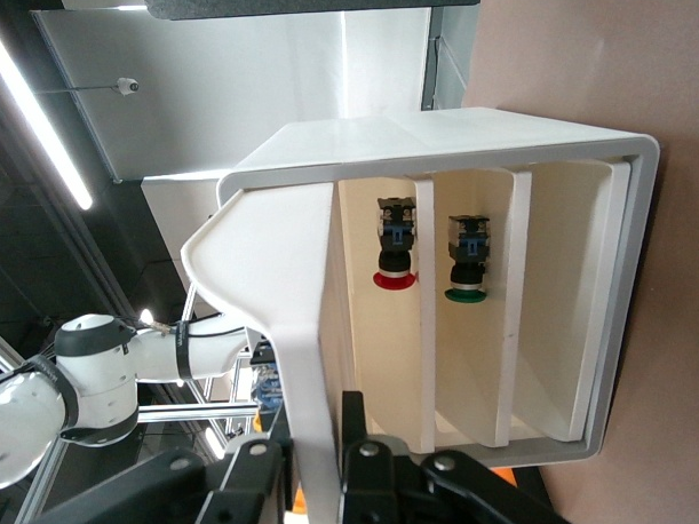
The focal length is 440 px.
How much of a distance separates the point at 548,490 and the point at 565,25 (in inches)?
19.29

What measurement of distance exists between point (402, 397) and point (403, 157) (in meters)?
0.233

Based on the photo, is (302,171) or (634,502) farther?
(634,502)

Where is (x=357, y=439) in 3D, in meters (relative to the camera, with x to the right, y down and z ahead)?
(0.002, 0.051, 0.126)

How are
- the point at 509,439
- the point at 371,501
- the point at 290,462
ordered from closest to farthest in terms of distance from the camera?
the point at 371,501
the point at 290,462
the point at 509,439

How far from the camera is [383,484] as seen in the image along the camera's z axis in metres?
0.099

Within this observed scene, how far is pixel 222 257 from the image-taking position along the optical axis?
17.1 centimetres

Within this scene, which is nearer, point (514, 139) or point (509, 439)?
point (514, 139)

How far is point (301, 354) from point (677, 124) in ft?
0.980

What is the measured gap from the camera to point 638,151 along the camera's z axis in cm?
28.6

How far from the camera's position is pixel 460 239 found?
1.295 ft

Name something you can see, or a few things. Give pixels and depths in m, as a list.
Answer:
- lip (292, 330): 0.118 m

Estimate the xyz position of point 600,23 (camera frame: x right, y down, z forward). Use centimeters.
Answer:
(20.4, -19.4, 35.7)

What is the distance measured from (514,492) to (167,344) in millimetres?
589

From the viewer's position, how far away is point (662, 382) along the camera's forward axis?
12.07 inches

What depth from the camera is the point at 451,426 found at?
0.416 m

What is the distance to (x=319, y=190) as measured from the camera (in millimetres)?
271

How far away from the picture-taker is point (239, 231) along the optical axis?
203mm
